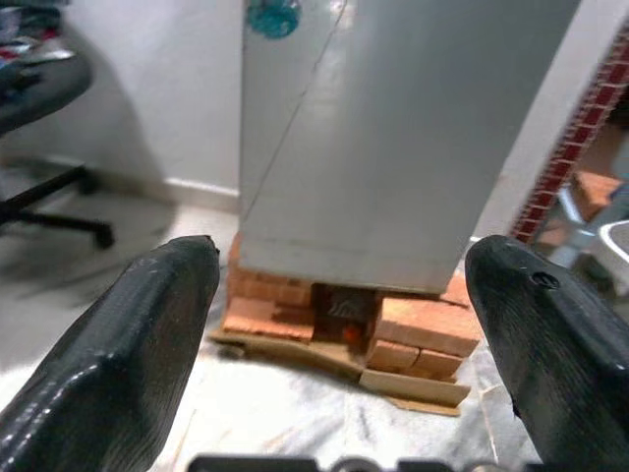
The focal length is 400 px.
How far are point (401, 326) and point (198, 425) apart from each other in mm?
472

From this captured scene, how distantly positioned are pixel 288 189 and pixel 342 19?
0.31 m

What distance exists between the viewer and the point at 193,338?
0.283 feet

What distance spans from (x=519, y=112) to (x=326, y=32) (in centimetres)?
32.8

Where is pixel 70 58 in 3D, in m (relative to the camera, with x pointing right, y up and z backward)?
(-0.603, 0.432, -0.967)

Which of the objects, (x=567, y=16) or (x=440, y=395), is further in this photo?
(x=440, y=395)

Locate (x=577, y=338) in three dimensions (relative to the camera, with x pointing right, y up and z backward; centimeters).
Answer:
(4.1, -1.6, -6.3)

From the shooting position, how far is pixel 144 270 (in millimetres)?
74

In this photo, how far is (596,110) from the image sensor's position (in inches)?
39.17

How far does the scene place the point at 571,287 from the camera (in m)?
0.07

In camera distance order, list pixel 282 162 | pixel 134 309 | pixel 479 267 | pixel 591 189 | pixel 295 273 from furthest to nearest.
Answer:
1. pixel 591 189
2. pixel 295 273
3. pixel 282 162
4. pixel 479 267
5. pixel 134 309

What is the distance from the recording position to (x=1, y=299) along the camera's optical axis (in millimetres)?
975

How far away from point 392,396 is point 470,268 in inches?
35.75

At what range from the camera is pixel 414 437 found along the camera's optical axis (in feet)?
2.84

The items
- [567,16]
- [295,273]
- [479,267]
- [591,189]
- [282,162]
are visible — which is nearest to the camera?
[479,267]

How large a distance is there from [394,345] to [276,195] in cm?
41.7

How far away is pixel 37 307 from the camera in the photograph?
0.97 m

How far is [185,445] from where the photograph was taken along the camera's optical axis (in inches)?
31.29

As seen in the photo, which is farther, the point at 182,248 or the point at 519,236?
the point at 519,236

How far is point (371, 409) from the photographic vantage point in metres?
0.90

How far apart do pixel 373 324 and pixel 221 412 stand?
1.260 ft

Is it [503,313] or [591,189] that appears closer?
[503,313]

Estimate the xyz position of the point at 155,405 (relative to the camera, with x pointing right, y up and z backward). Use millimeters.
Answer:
(-28, -29, -68)
